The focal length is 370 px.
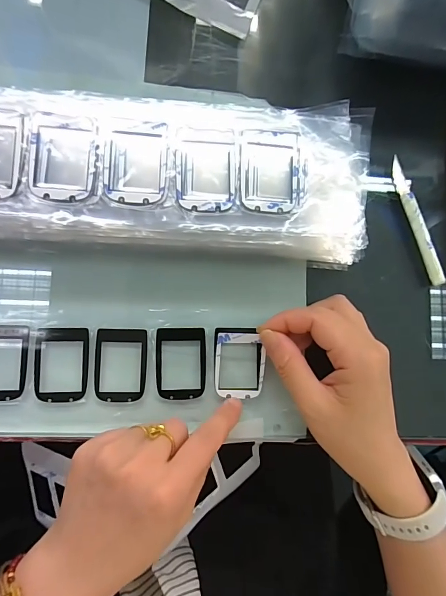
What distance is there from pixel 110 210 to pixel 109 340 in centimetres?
9.7

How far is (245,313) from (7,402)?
177 mm

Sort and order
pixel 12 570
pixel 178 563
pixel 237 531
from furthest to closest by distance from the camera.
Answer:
pixel 237 531 > pixel 178 563 > pixel 12 570

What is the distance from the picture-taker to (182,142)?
0.227 metres

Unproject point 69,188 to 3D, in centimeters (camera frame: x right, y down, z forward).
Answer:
(-8.8, -6.3, 21.6)

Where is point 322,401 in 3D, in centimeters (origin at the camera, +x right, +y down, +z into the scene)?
(6.2, 6.4, 23.2)

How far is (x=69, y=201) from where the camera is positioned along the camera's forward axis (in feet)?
0.702

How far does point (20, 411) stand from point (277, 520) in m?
0.300

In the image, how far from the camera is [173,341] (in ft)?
0.903

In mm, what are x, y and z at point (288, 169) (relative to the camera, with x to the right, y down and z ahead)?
(41, -80, 235)

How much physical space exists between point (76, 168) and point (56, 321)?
0.362 feet

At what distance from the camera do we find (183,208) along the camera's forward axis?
0.735ft

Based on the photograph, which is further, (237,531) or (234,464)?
(237,531)

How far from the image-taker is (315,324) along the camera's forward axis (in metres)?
0.238

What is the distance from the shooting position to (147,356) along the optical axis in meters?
0.271

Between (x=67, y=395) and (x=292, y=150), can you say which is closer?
(x=292, y=150)

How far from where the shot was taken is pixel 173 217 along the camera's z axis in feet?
0.732

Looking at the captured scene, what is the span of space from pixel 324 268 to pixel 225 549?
11.24 inches

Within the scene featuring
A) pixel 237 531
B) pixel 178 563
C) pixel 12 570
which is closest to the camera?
pixel 12 570

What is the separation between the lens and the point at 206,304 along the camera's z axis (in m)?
0.282

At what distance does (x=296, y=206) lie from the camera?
23.3 centimetres

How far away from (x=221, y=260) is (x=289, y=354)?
0.089m

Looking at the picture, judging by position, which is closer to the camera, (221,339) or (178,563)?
(221,339)
